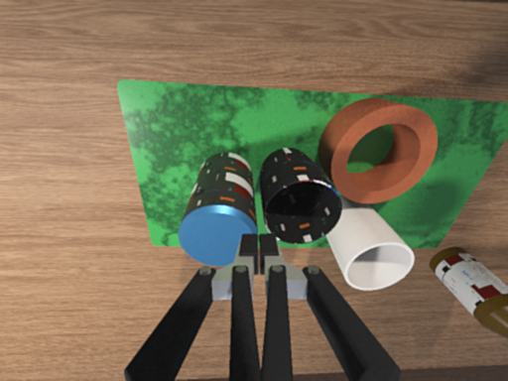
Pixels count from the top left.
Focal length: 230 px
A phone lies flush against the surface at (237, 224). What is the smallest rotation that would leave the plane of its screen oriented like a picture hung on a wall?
Around 89 deg.
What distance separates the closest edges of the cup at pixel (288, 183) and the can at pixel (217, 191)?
Around 0.007 m.
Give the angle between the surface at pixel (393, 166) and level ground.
Around 90 deg.
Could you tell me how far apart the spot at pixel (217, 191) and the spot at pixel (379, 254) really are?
Around 0.229 m.
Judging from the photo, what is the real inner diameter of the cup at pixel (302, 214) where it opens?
Around 0.071 m.
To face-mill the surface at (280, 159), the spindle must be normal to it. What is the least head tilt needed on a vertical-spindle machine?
Around 87 deg.
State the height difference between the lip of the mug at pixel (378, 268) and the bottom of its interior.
Around 0.096 m.
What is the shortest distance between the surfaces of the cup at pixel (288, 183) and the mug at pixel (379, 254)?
Around 0.038 m.
